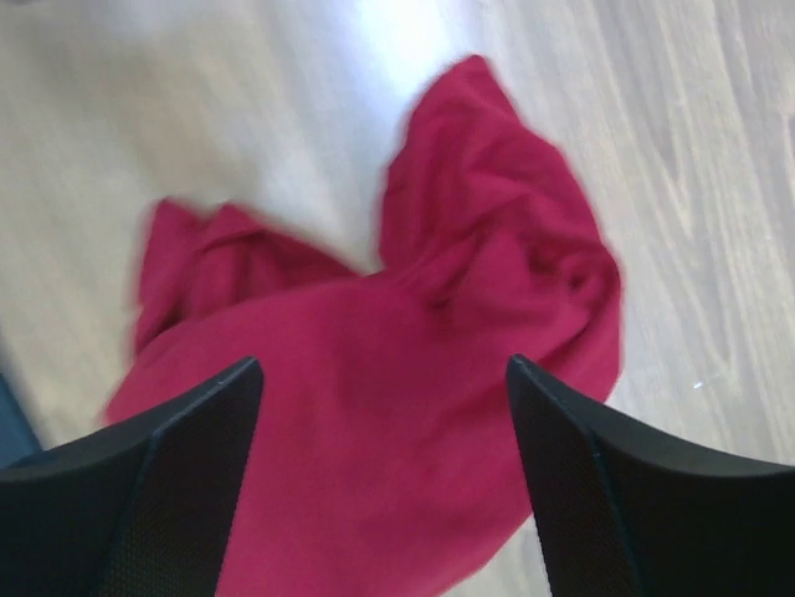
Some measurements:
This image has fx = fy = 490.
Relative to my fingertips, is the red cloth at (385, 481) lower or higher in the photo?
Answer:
The red cloth at (385, 481) is lower in the photo.
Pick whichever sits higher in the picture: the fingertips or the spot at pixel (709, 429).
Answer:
The fingertips are higher in the picture.
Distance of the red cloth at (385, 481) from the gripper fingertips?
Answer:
Looks like 3.3 inches.
